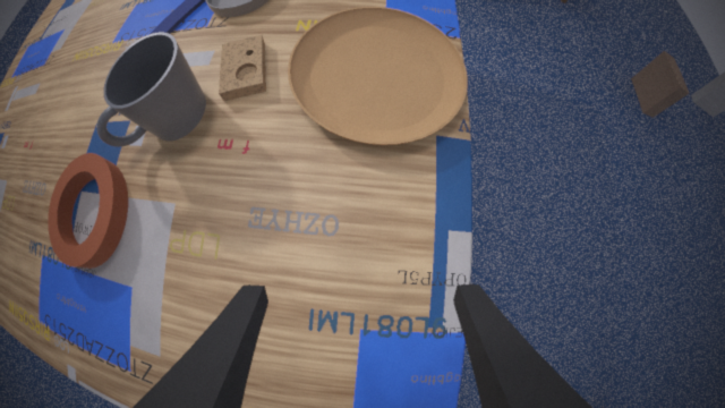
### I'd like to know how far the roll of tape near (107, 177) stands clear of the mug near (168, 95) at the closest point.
21 millimetres

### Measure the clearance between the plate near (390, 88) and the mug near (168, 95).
85 millimetres

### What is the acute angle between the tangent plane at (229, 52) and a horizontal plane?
0°

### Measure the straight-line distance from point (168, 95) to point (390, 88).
192 millimetres

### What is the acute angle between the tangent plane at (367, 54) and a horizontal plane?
0°

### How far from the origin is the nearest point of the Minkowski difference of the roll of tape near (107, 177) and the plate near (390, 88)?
188 millimetres

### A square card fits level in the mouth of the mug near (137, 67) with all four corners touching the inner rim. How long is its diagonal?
72 millimetres

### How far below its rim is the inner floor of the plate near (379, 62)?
14 millimetres

